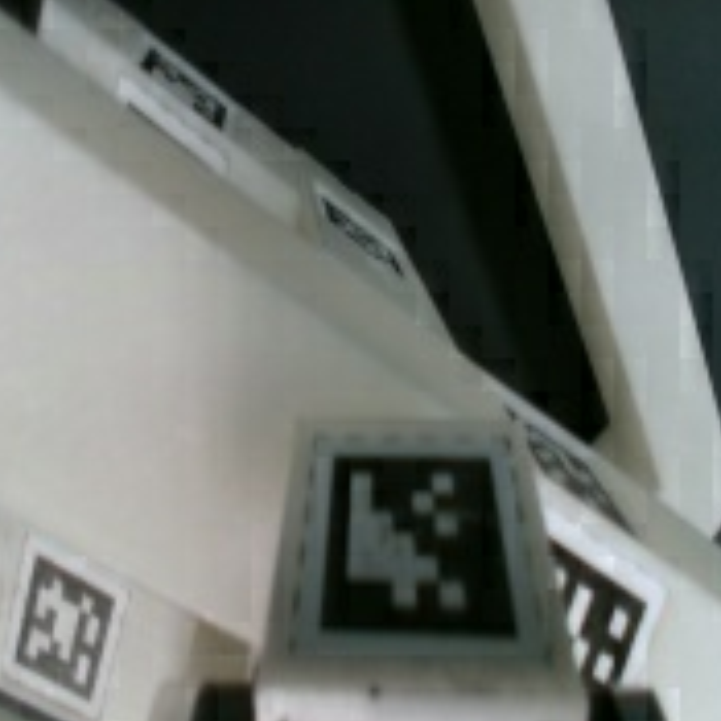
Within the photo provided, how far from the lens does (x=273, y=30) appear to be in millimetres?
177

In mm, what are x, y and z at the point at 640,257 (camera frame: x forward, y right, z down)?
(176, 75, -15)

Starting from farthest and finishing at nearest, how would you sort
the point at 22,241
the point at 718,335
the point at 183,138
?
the point at 718,335
the point at 183,138
the point at 22,241

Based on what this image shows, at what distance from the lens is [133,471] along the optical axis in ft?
0.34

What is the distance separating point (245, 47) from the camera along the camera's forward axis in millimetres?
177

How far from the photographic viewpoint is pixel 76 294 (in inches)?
3.88

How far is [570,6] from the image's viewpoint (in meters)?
0.16

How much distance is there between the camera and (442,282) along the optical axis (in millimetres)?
196

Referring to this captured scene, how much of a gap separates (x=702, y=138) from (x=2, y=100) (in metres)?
0.19

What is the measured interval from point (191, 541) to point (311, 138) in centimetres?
9.3

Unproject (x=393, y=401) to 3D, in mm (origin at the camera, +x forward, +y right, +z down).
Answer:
(108, 5, 4)

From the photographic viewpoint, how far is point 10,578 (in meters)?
0.19

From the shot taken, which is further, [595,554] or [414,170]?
[414,170]

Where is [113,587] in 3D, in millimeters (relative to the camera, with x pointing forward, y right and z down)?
(196, -75, 39)

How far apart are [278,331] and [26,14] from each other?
106mm

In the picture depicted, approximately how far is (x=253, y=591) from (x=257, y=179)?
0.07 metres

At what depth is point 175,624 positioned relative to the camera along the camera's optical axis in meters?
0.20

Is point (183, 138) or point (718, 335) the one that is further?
point (718, 335)

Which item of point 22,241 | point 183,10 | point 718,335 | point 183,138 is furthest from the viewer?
point 718,335

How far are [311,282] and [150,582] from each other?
0.04 metres

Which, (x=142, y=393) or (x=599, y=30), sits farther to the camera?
(x=599, y=30)

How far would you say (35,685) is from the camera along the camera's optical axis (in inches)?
7.81
